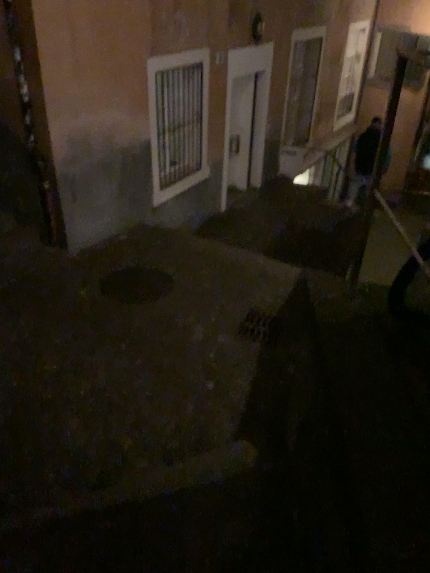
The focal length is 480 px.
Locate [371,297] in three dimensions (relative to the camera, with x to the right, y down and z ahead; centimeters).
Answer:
(64, 7, 193)

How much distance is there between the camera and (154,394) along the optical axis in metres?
3.46

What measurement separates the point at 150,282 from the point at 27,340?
1397mm

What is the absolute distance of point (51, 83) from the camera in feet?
14.8

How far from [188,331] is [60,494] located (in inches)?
71.7

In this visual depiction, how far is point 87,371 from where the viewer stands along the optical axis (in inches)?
144

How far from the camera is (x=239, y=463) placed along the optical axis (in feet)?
8.65

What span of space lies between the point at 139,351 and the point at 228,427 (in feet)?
3.59

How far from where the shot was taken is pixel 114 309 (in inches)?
174

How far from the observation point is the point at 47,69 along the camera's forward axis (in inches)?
174

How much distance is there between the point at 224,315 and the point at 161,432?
1525 mm

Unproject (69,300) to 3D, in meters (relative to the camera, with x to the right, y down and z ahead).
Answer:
(-1.37, 0.19, 4.52)

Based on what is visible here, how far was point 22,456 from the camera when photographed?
2924 millimetres

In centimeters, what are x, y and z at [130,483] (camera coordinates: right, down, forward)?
(-47, 114, 269)

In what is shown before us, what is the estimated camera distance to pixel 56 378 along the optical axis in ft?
11.7

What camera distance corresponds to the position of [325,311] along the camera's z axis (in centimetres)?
185
